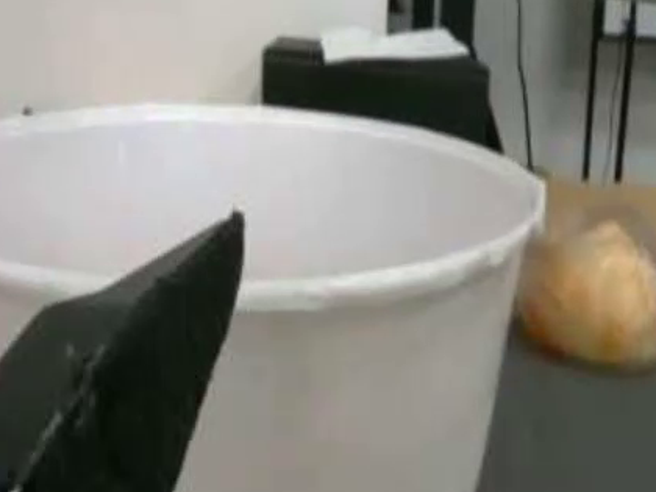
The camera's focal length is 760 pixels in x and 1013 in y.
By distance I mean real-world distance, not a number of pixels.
The distance of the spot at (331,121) from the spot at (44,217) is about 13 cm.
In camera coordinates, the spot at (342,177) has a depth of 39 cm.
The straight-line distance between the spot at (342,177) and the spot at (142,385) is 29 cm.
Taking depth into account, the spot at (83,414) and the spot at (113,250) are 29 cm apart.
